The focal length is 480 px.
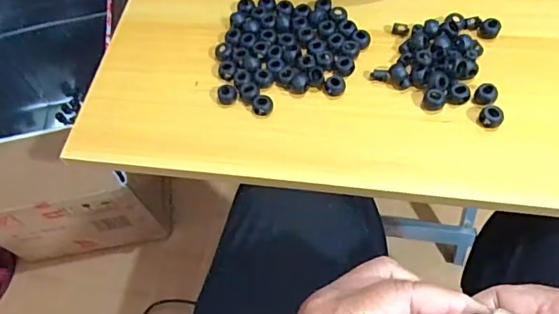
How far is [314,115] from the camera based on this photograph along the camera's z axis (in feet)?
1.366

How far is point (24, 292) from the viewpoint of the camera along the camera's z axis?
35.97 inches

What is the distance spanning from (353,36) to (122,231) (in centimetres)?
61.1

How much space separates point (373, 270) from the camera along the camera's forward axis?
272 millimetres

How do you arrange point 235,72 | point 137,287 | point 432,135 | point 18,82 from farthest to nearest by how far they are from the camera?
point 18,82 → point 137,287 → point 235,72 → point 432,135

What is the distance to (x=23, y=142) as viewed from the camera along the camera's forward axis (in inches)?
25.02

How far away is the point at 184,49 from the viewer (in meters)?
0.471

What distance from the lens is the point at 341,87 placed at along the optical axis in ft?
1.362

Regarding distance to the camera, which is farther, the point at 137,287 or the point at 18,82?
the point at 18,82

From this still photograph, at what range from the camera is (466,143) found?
0.390 meters

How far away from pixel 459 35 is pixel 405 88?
69 millimetres

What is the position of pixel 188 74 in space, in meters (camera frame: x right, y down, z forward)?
(-0.085, -0.078, 0.458)

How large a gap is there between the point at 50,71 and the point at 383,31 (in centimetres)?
90.8

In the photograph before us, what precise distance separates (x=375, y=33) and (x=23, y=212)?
0.620m

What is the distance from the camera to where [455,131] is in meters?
0.395

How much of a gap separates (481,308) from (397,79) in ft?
0.717

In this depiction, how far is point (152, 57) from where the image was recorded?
471mm

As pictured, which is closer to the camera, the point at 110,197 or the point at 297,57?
the point at 297,57

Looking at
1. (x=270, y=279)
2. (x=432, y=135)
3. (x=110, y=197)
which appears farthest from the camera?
(x=110, y=197)

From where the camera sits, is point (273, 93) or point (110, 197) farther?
point (110, 197)

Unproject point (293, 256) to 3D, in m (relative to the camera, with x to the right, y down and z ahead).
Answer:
(0.011, 0.075, 0.366)

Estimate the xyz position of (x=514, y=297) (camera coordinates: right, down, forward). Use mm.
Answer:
(124, 74, 256)

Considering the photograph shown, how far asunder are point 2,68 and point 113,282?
48.7 centimetres
